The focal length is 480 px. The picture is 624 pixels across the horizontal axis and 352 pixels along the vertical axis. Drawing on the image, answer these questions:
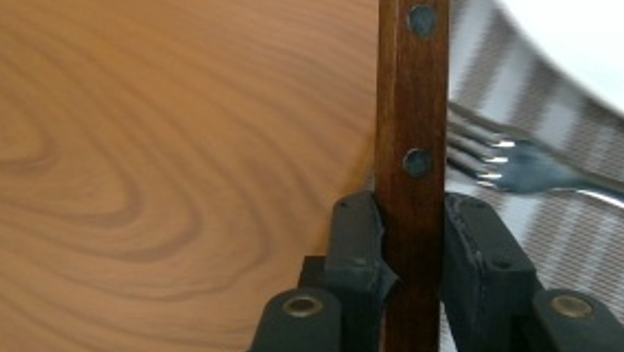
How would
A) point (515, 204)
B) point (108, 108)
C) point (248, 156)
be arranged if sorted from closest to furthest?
point (515, 204) → point (248, 156) → point (108, 108)

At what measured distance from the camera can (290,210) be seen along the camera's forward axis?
18.2 centimetres

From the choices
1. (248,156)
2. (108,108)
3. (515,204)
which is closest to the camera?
(515,204)

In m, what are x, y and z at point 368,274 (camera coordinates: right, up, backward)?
(0.009, -0.015, -0.071)

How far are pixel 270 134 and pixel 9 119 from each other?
0.118 meters

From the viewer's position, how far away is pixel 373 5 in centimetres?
19.5

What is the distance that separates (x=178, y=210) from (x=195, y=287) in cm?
3.1

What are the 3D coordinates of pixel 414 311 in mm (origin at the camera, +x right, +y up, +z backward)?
(21, -27, -92)

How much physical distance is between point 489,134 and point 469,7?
54 millimetres

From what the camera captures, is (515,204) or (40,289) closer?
(515,204)

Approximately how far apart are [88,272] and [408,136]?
15.8 cm

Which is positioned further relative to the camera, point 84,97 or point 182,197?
point 84,97

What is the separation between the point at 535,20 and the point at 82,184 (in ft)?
0.600

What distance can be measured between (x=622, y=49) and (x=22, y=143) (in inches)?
9.25

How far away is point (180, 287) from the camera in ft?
0.611

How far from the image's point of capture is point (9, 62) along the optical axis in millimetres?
230

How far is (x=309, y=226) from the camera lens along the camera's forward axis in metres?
0.179

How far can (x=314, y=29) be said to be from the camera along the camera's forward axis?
7.82 inches

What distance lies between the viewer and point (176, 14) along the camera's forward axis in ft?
0.708

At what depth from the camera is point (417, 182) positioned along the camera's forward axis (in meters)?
0.091

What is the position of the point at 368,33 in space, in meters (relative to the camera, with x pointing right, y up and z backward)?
(0.023, 0.057, -0.192)

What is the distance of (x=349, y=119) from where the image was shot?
0.608 feet
